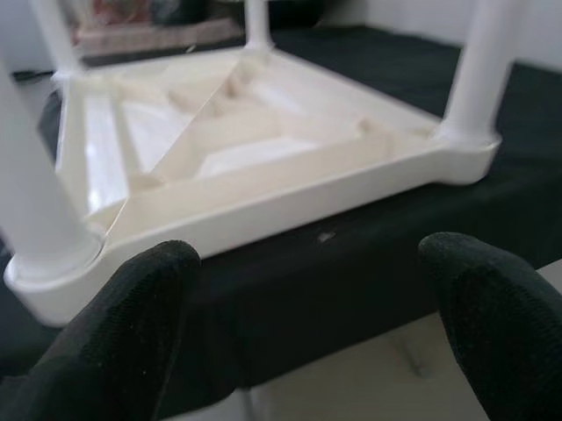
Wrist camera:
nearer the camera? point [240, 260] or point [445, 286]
Point [445, 286] is the nearer one.

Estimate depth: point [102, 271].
Point [102, 271] sits about 206 mm away.

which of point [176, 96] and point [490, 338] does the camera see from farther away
Point [176, 96] is farther.

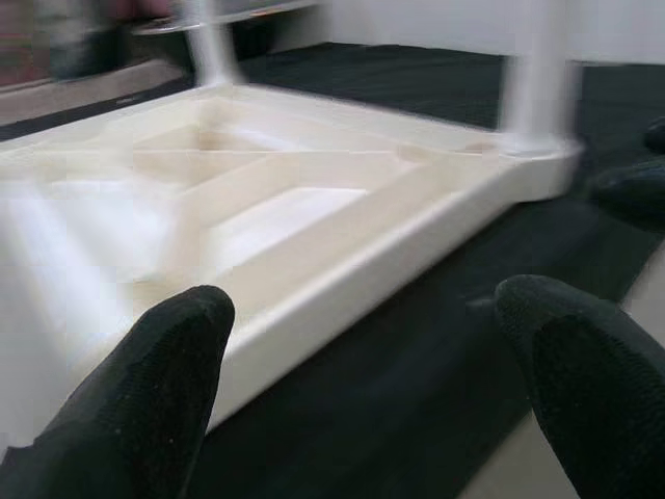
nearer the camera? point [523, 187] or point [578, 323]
Point [578, 323] is the nearer one.

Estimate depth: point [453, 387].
Point [453, 387] sits about 199 mm away.

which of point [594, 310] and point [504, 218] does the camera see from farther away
Point [504, 218] is farther.

